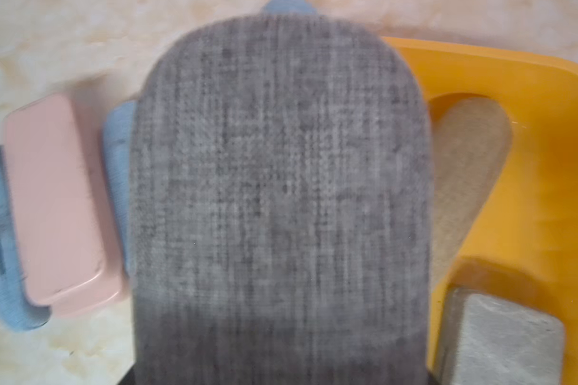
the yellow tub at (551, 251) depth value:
26 cm.
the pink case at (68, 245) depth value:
26 cm.
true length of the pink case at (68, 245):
18 cm.
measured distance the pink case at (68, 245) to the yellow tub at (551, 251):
39 cm.
